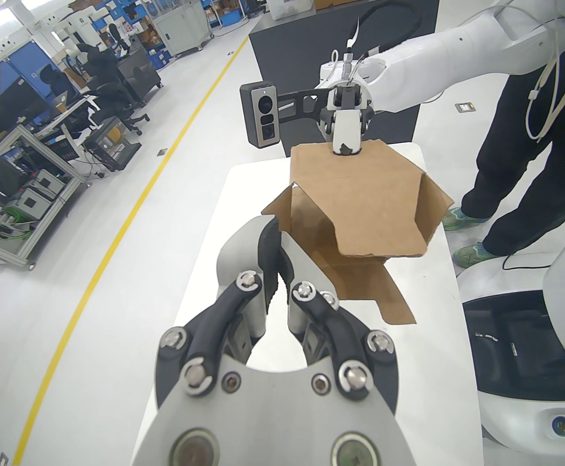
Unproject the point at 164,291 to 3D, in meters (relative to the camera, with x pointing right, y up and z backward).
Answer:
(-0.732, -0.374, -1.384)

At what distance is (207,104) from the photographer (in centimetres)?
271.4

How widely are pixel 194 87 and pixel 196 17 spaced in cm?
273.8

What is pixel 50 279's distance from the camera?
5.915ft

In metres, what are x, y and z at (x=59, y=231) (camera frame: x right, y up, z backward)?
(-2.384, 0.047, -2.187)

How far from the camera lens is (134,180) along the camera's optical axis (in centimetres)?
222.9

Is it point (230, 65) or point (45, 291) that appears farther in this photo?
point (230, 65)

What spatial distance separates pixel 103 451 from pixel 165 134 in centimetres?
295.1

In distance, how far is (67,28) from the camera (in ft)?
8.482

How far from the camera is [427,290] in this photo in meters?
0.386

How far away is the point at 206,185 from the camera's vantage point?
1.824m

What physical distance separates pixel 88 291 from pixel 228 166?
151.7 cm

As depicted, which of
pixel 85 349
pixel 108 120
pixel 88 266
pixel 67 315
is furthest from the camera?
pixel 108 120

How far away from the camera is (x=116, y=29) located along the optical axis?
3.154 metres

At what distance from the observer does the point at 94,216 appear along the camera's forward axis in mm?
2108

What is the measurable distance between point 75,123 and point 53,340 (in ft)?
8.073

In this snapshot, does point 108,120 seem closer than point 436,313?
No

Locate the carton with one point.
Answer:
(367,199)
